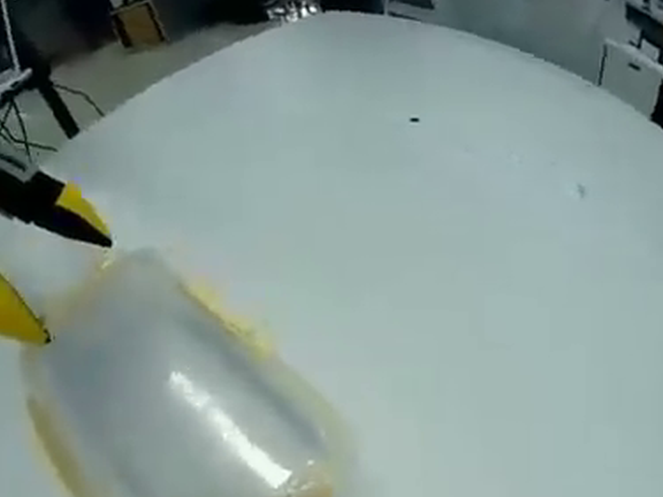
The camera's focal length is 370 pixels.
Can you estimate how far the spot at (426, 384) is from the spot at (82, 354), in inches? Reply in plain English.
Going straight from the spot at (82, 354) to the spot at (426, 384) covers 9.9 inches.

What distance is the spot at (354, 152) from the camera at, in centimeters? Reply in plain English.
The spot at (354, 152) lies at roughly 37.9 centimeters from the camera.

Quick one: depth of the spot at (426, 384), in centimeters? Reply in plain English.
In this image, the depth of the spot at (426, 384) is roughly 21.3 centimeters.

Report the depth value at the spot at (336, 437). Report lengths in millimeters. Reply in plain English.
From the lens, the spot at (336, 437) is about 192 millimeters away.

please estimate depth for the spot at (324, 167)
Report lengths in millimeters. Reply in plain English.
The spot at (324, 167) appears at a camera distance of 363 millimeters.

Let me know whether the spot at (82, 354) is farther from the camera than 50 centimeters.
no

